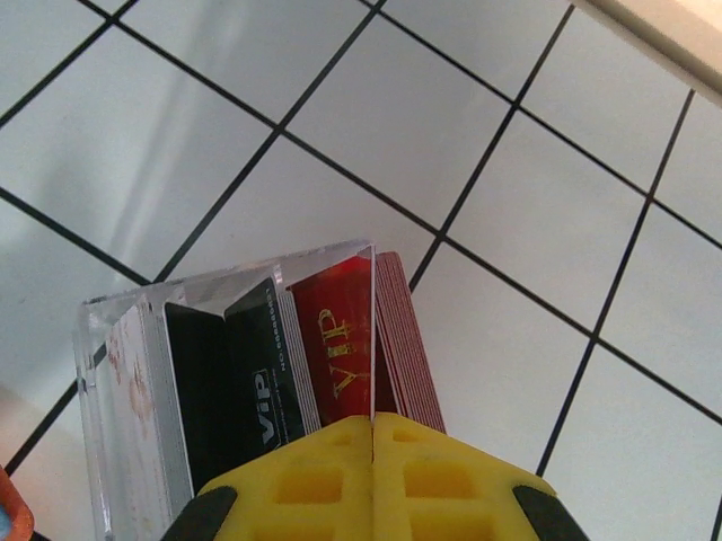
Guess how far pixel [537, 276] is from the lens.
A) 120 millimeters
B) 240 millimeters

B

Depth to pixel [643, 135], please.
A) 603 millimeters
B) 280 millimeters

B

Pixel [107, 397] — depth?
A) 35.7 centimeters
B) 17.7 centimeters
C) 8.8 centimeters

B

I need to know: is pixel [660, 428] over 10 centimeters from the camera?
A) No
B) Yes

B

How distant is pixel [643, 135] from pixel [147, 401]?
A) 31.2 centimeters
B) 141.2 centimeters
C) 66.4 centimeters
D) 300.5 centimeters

A

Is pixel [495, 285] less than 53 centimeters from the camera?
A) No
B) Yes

B

